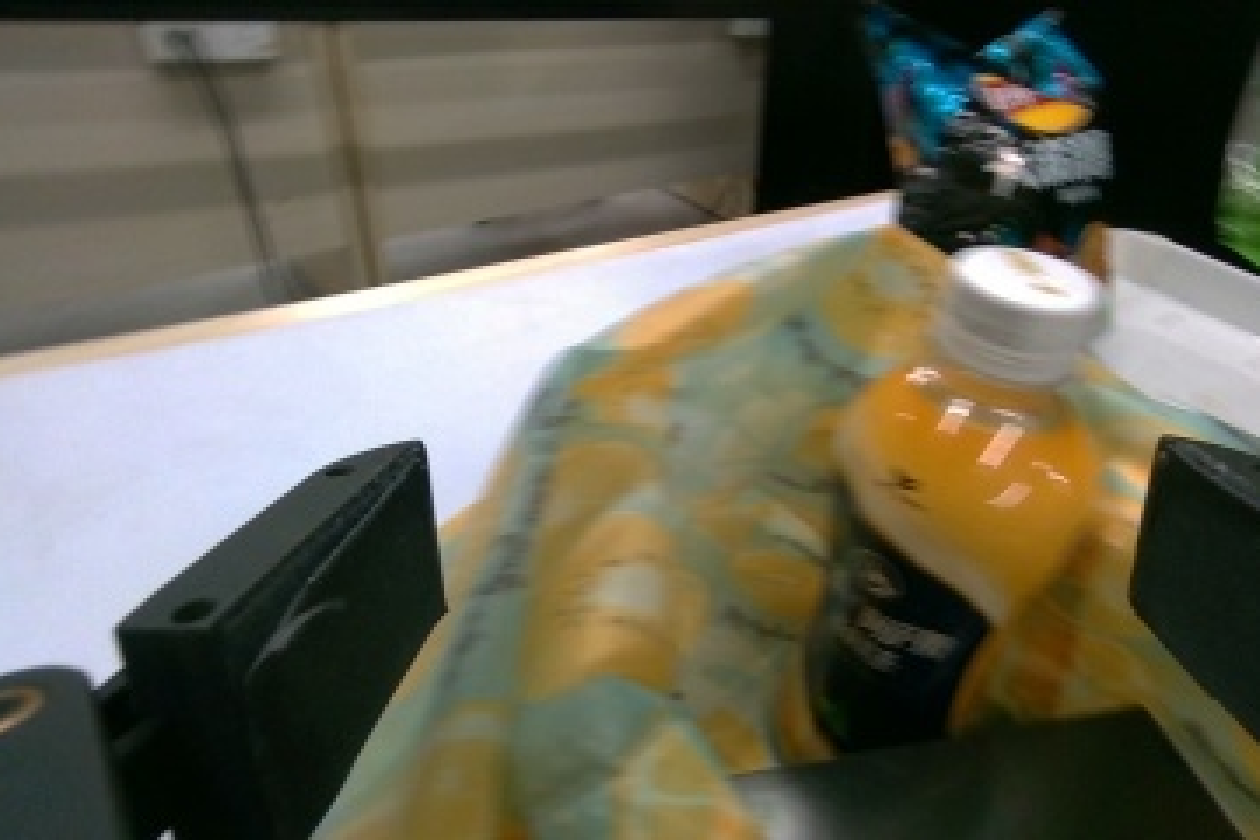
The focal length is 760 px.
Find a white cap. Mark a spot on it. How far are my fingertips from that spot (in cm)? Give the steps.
Where the fingertips would meet: at (775, 471), depth ≈ 11.4 cm
White cap: at (1023, 306), depth ≈ 14.5 cm
Forward = object depth - fingertip depth = 14.5 - 11.4 = 3.1 cm
Right of the fingertips ≈ 5.0 cm
Down from the fingertips ≈ -2.9 cm
Straight-line distance = sqrt(forward^2 + right^2 + down^2) = sqrt(3.1^2 + 5.0^2 + (-2.9)^2) = 6.6 cm
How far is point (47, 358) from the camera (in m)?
0.389
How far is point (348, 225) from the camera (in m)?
1.439
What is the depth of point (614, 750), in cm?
10.5
